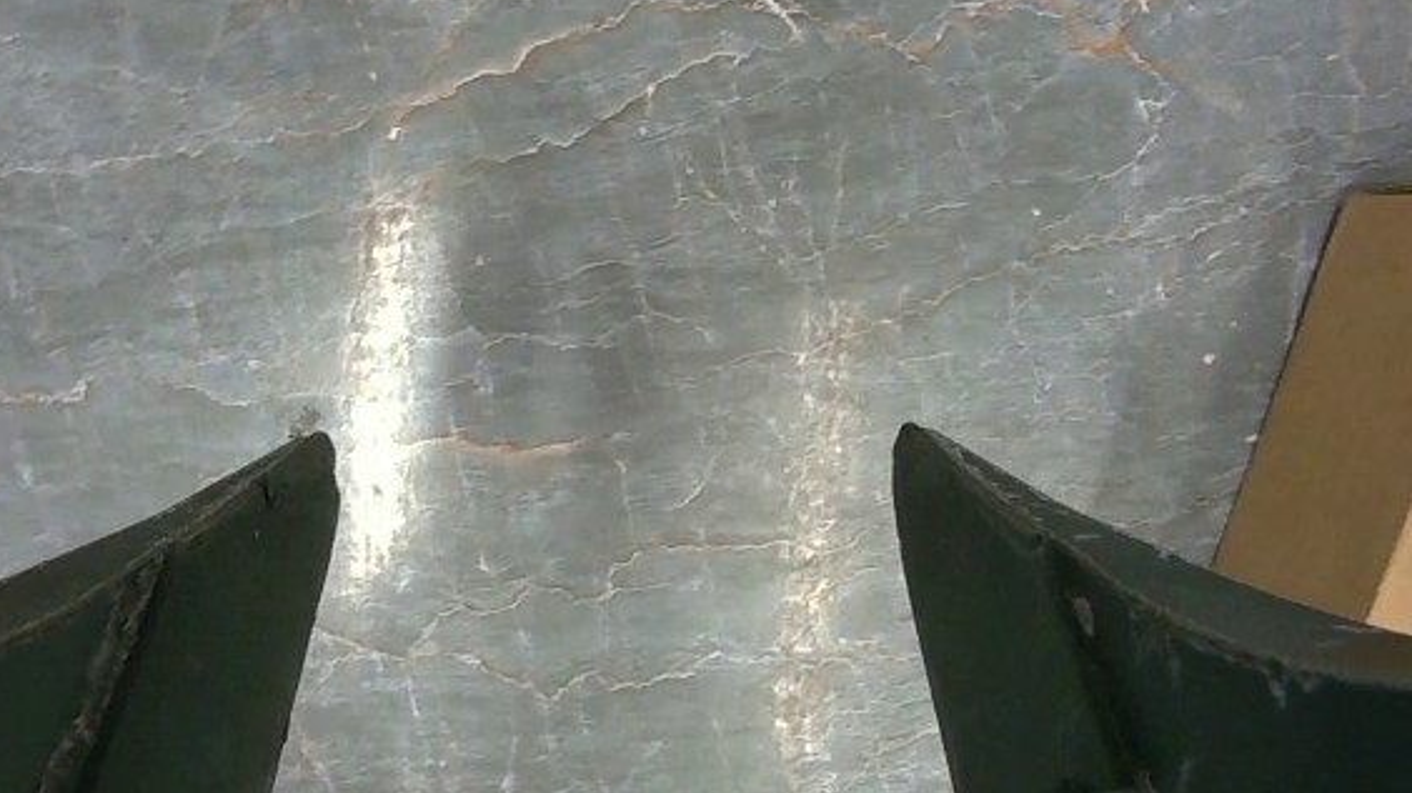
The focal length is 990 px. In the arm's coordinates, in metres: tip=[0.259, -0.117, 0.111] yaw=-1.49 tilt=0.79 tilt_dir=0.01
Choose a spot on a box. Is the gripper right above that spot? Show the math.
Box: at (1320, 526)
Going straight down, the gripper lands at: (588, 379)
Gap right in the picture ≈ 0.176 m
Gap up in the picture ≈ -0.035 m
Picture right, in the arm's axes = (cos(yaw), sin(yaw)) = (cos(-1.49), sin(-1.49)) = (0.081, -0.997)
Picture up, in the arm's axes = (-sin(yaw), cos(yaw)) = (0.997, 0.081)
Move = gap right · picture right + gap up · picture up = 0.176 · (0.081, -0.997) + (-0.035) · (0.997, 0.081) = (-0.021, -0.178) m
Goal = tip + move = (0.259, -0.117) + (-0.021, -0.178) = (0.238, -0.295) m
Distance to move = √((-0.021)² + (-0.178)²) = 0.179 m
Lined up (within 0.02 m)? 0.179 ≥ 0.02, so no
